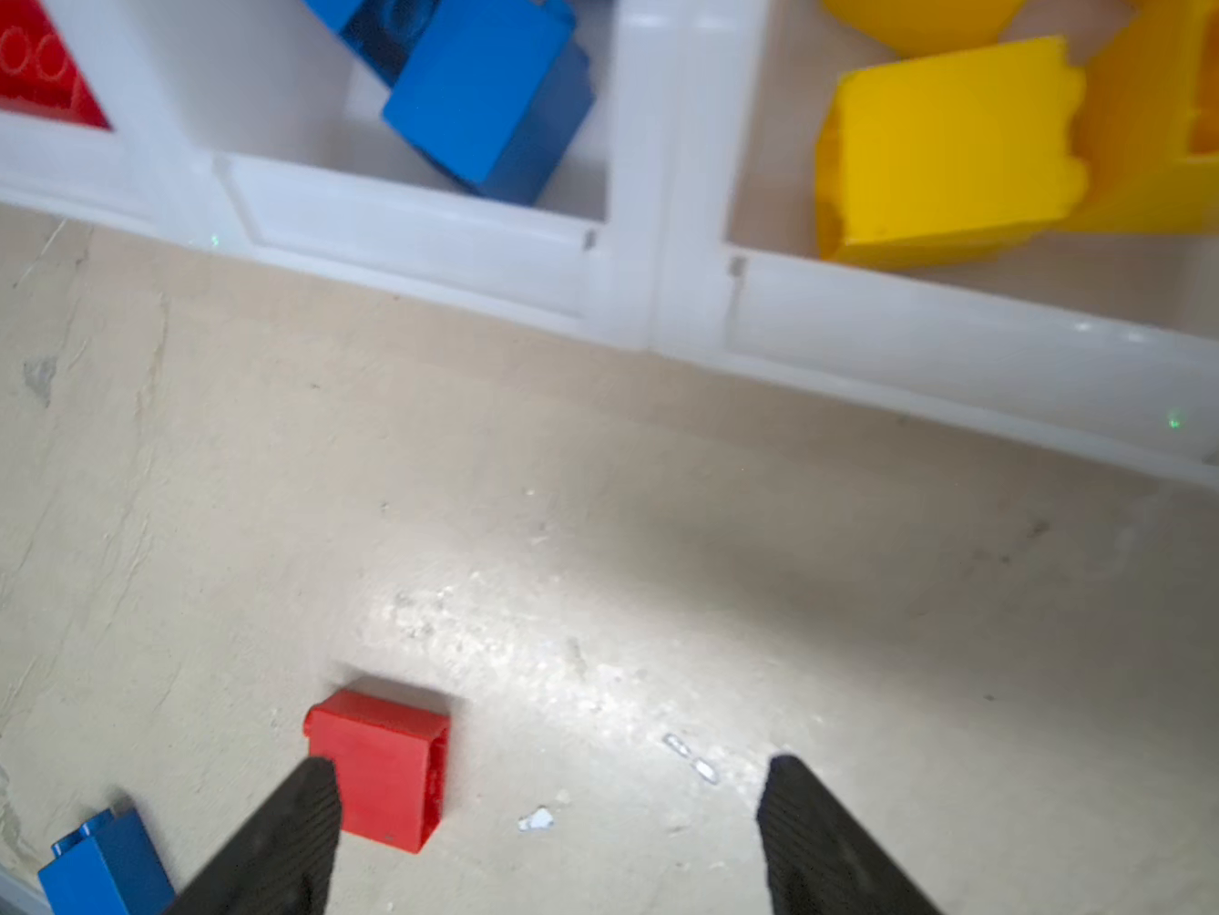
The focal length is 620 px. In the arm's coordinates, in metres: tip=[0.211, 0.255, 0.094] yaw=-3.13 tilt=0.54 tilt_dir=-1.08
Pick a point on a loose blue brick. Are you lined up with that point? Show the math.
Loose blue brick: at (107, 887)
Spot straight below the gripper: (622, 643)
Error right in the picture ≈ -0.168 m
Error up in the picture ≈ -0.082 m
Picture right, in the arm's axes = (cos(yaw), sin(yaw)) = (cos(-3.13), sin(-3.13)) = (-1.000, -0.012)
Picture up, in the arm's axes = (-sin(yaw), cos(yaw)) = (0.012, -1.000)
Move = error right × picture right + error up × picture up = -0.168 × (-1.000, -0.012) + (-0.082) × (0.012, -1.000) = (0.167, 0.084) m
New position = tip + move = (0.211, 0.255) + (0.167, 0.084) = (0.378, 0.339) m
Distance to move = √(0.167² + 0.084²) = 0.187 m
Lined up (within 0.02 m)? 0.187 ≥ 0.02, so no
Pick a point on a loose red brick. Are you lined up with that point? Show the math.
Loose red brick: at (381, 777)
Spot straight below the gripper: (622, 643)
Error right in the picture ≈ -0.066 m
Error up in the picture ≈ -0.036 m
Picture right, in the arm's axes = (cos(yaw), sin(yaw)) = (cos(-3.13), sin(-3.13)) = (-1.000, -0.012)
Picture up, in the arm's axes = (-sin(yaw), cos(yaw)) = (0.012, -1.000)
Move = error right × picture right + error up × picture up = -0.066 × (-1.000, -0.012) + (-0.036) × (0.012, -1.000) = (0.066, 0.037) m
New position = tip + move = (0.211, 0.255) + (0.066, 0.037) = (0.277, 0.292) m
Distance to move = √(0.066² + 0.037²) = 0.076 m
Lined up (within 0.02 m)? 0.076 ≥ 0.02, so no
